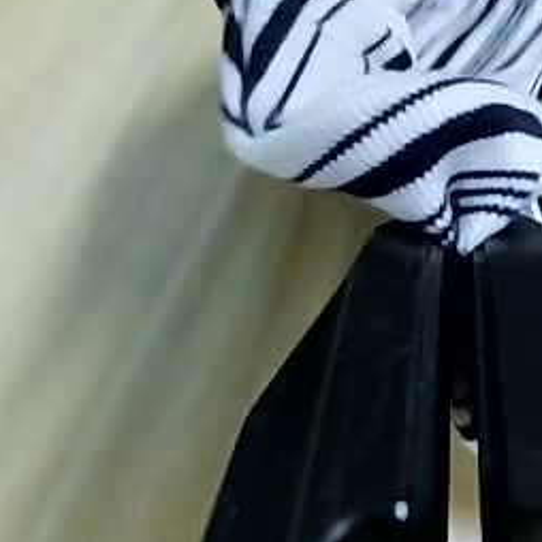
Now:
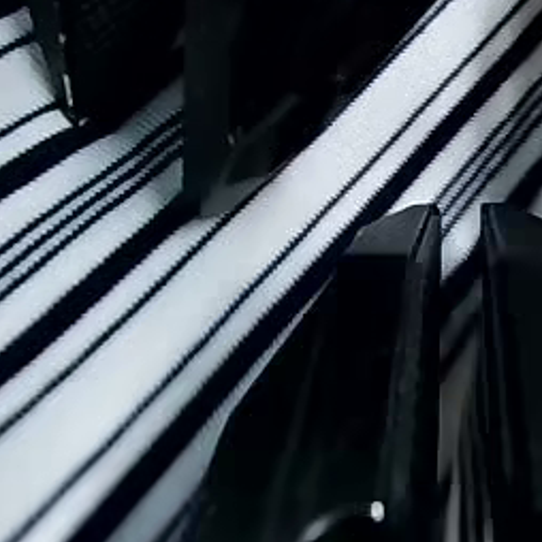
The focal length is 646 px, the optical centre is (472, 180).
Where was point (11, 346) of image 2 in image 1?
moved
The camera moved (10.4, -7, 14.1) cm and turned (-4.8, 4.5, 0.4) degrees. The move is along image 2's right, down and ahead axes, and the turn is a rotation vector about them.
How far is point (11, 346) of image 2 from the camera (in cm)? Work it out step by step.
In image 1: it moved, so can't triangulate
Depth ≈ 7.7 cm
